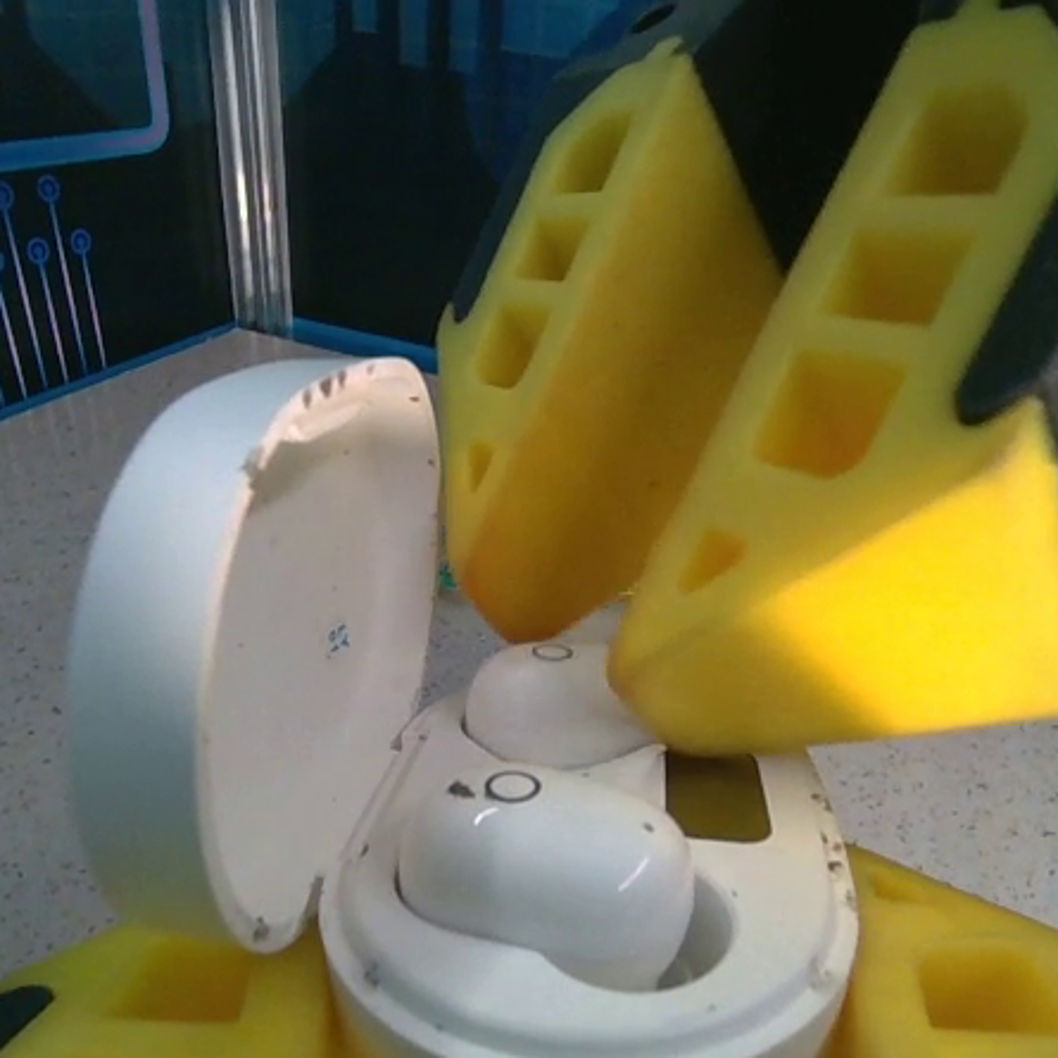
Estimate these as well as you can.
Does the lid appear somewhere other than left of the photo's centre?
Answer: No.
After a left-right flip of the image, is the lid to the right or left of the seated earbud at (550, 861)?
Answer: Right.
